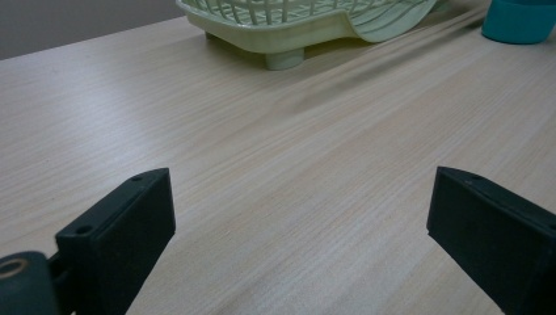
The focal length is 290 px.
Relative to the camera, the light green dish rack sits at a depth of 25.9 centimetres.
